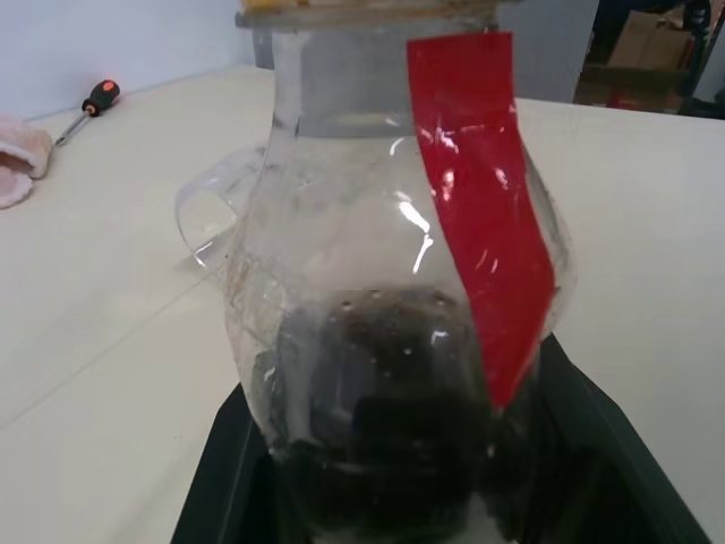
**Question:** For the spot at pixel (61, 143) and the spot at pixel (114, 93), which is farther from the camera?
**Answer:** spot at pixel (114, 93)

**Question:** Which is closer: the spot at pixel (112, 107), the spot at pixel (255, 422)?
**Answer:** spot at pixel (255, 422)

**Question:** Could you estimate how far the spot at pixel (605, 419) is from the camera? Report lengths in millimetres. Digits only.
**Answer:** 66

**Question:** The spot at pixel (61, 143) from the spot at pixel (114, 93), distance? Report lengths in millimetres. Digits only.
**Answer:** 143

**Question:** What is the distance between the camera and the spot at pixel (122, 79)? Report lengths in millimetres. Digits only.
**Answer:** 578

